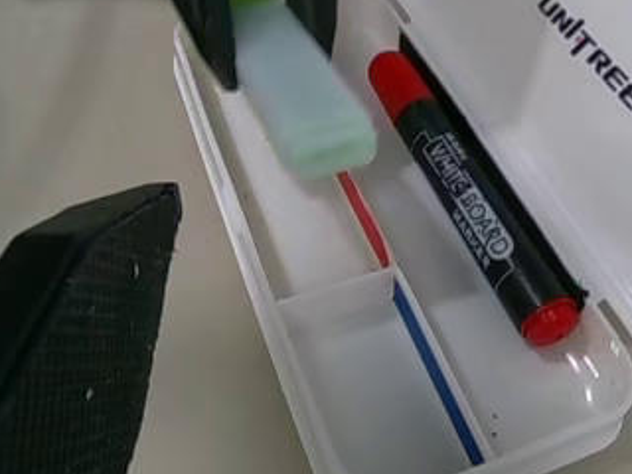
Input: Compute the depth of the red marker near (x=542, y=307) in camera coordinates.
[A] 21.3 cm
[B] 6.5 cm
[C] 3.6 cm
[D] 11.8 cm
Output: A
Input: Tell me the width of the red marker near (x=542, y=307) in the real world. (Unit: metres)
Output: 0.016 m
